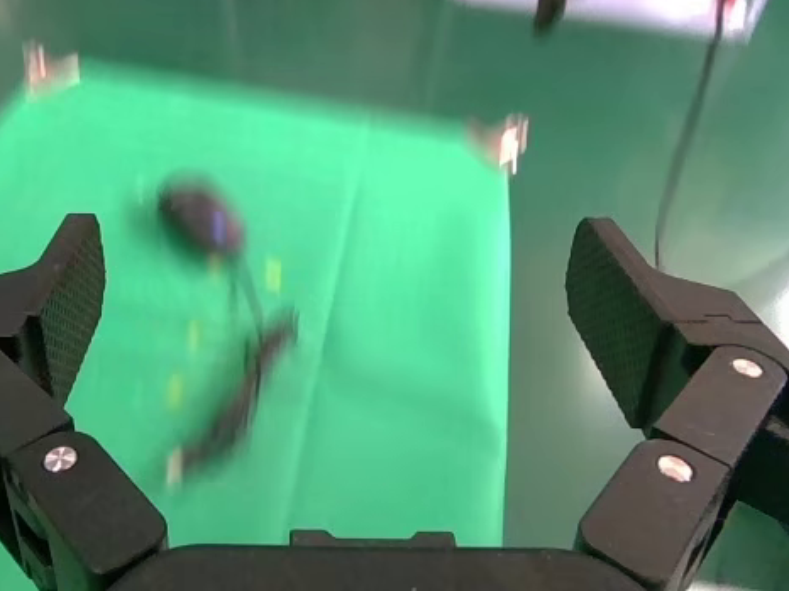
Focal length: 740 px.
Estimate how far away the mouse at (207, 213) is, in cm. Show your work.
True size ≈ 5.4 cm
Edge pixels: (182, 238), (222, 199)
Apparent size = √((222 − 182)² + (238 − 199)²) = 56 px
Distance = focal length × true size ÷ apparent size = 740 × 5.4 ÷ 56 = 71.4 cm
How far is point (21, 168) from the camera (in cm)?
79.2
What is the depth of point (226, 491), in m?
0.535
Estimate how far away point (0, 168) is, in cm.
79.1
